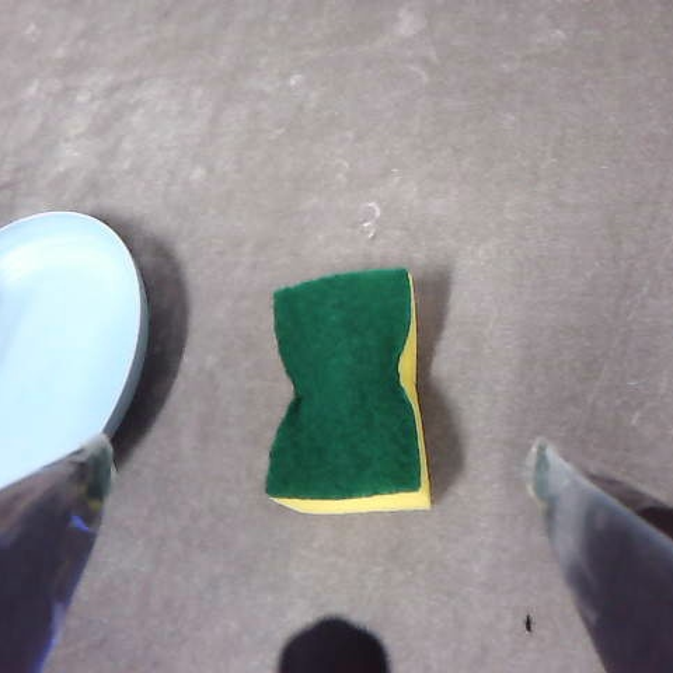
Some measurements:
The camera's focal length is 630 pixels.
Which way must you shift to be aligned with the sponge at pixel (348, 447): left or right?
right
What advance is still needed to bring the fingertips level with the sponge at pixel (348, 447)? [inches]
4.2
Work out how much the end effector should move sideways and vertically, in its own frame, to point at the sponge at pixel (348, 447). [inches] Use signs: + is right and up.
0.4, -2.5
